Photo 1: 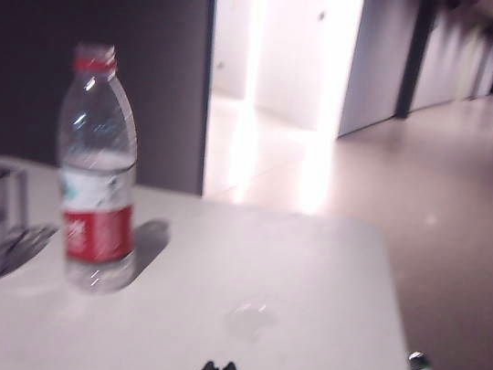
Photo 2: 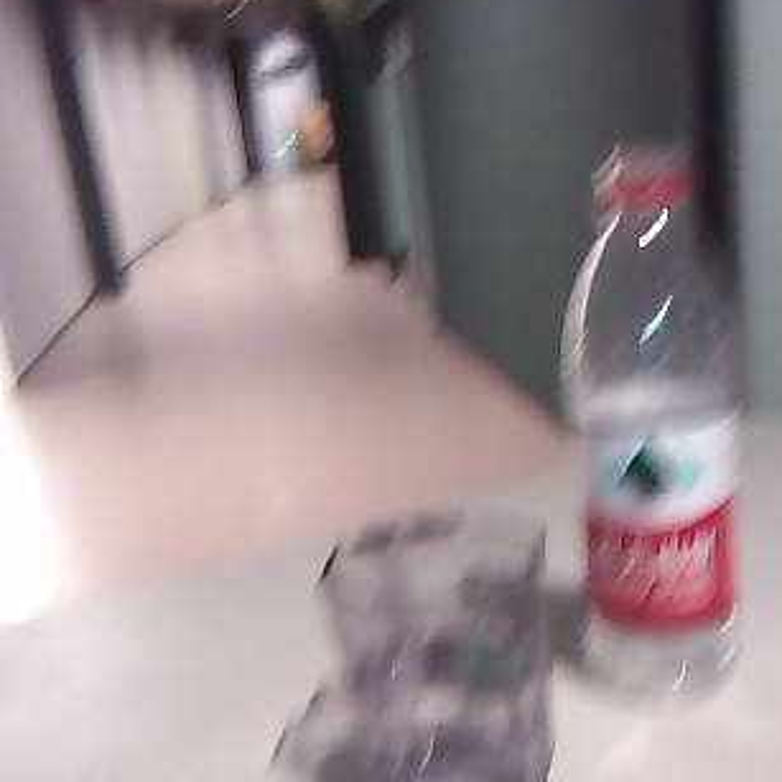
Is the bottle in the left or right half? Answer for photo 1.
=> left
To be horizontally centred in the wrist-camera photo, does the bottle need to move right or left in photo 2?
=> left
